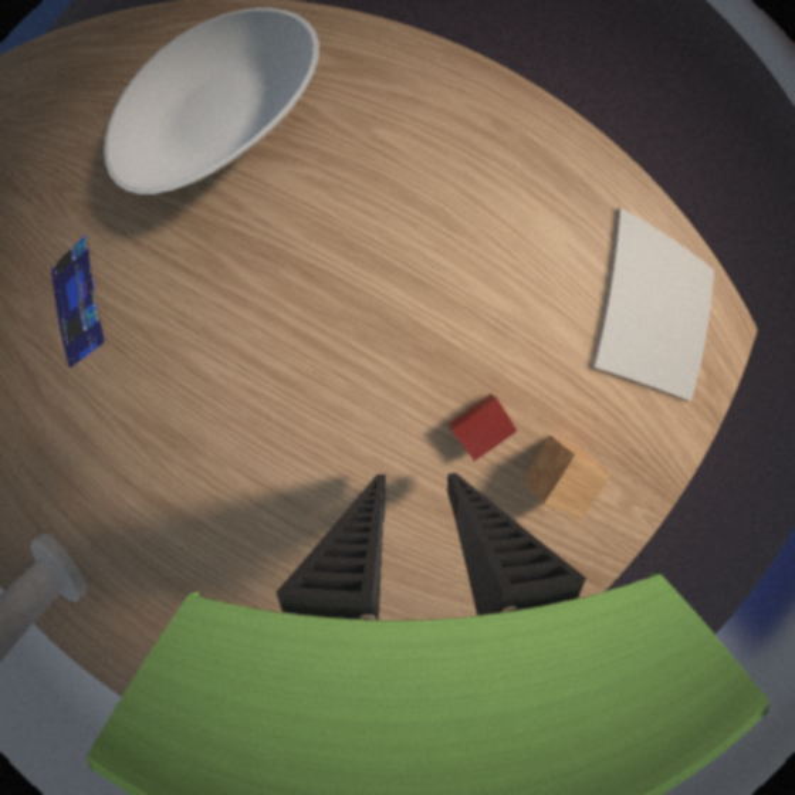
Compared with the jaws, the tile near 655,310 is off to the right.
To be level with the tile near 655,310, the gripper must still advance 1.5 cm.
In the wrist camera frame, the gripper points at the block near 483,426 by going up.
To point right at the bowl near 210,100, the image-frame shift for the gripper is up.
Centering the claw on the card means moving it 24.0 cm left and 11.2 cm up.
